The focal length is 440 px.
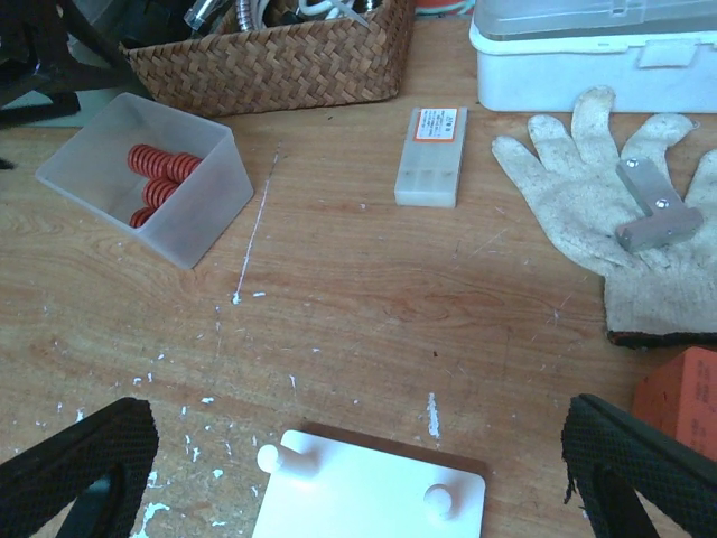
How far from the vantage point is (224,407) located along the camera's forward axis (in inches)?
11.75

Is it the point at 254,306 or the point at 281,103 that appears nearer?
the point at 254,306

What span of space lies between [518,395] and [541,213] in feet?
0.443

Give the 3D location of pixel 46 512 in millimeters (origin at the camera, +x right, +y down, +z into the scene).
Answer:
(-47, 37, 65)

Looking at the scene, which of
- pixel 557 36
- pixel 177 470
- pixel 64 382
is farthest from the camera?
pixel 64 382

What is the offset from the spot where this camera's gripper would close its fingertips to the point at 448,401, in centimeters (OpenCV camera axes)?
(5.8, 5.1, 17.6)

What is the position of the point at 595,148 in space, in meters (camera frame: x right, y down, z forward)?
(0.188, -0.092, 0.337)

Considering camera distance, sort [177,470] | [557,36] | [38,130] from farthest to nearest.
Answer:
[38,130] → [557,36] → [177,470]

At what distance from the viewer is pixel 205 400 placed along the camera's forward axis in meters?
0.304

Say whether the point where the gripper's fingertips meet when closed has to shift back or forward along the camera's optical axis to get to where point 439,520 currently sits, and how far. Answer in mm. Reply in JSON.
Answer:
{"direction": "forward", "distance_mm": 131}

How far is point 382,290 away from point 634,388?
16.8cm

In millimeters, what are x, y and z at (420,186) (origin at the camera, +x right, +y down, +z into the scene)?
(51, -62, 339)

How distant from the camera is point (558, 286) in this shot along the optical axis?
11.60 inches

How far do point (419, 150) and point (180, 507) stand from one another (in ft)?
1.009

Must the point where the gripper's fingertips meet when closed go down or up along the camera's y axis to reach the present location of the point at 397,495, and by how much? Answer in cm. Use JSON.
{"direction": "down", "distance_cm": 9.2}

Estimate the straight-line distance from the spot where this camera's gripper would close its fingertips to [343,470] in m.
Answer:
0.174

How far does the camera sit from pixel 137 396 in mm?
316

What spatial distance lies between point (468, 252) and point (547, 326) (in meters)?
0.075

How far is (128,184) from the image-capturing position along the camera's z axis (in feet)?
1.392

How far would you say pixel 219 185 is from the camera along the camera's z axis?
0.347 meters

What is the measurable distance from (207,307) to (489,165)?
0.837 ft

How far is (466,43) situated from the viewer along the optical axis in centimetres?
44.2

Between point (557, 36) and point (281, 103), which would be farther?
point (281, 103)

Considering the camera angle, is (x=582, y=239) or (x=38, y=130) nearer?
(x=582, y=239)

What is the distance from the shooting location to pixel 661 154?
12.45 inches

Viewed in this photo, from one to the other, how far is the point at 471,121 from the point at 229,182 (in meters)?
0.218

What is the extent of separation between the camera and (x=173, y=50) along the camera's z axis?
0.392 m
